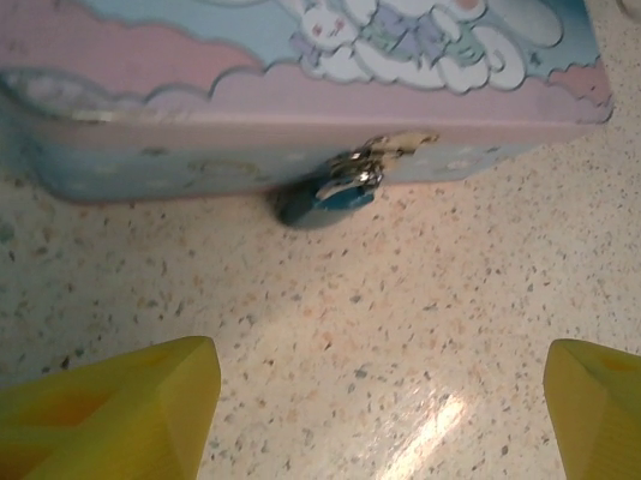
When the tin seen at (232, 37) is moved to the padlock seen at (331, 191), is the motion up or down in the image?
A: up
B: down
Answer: B
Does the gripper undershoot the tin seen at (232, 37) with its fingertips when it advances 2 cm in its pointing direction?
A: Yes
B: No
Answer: A
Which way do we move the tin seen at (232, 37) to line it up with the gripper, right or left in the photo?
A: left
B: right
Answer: B
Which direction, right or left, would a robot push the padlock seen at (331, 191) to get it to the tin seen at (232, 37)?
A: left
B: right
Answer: A
